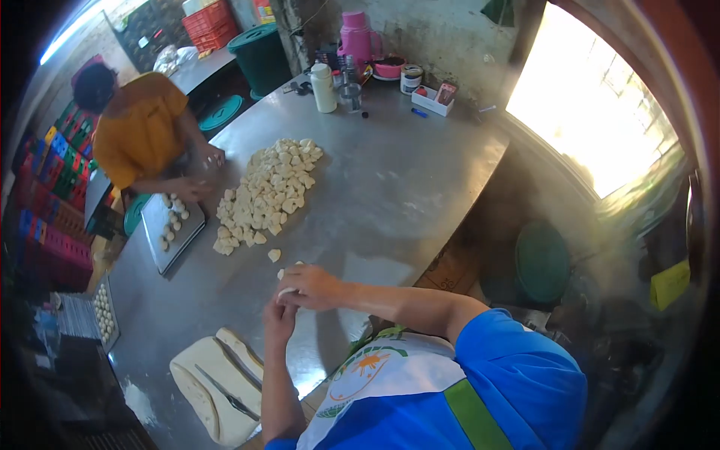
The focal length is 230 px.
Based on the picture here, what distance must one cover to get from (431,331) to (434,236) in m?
0.404

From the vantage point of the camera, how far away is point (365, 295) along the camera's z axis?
42.1cm

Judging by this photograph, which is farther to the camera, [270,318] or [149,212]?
[149,212]

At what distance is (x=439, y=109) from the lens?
90.6 centimetres

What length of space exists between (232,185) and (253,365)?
0.670m

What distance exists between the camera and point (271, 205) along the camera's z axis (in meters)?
0.756

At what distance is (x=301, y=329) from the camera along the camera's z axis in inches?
25.41

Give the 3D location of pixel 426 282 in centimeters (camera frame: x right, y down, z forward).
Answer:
(51.8, 38.2, 153.5)

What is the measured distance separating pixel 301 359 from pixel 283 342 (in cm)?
26.6

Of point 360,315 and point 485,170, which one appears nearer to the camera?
point 360,315

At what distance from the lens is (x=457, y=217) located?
0.749 m

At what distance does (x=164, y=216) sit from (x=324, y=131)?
0.843m

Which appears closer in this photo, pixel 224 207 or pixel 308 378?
pixel 308 378

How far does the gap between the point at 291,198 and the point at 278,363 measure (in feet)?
1.791

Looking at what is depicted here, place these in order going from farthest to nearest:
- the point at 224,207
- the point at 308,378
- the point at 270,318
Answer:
the point at 224,207 → the point at 308,378 → the point at 270,318

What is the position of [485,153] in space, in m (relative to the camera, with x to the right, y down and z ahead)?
(0.565, -0.319, 0.827)

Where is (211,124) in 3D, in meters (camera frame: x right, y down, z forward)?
(-1.262, -0.930, 1.612)

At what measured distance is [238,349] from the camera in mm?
601

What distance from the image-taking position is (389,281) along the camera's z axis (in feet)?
2.268

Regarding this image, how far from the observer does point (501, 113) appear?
2.672ft

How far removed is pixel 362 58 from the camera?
3.137ft

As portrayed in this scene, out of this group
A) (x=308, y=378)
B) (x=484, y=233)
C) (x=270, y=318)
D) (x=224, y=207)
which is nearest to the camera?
(x=270, y=318)

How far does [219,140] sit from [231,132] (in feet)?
0.247
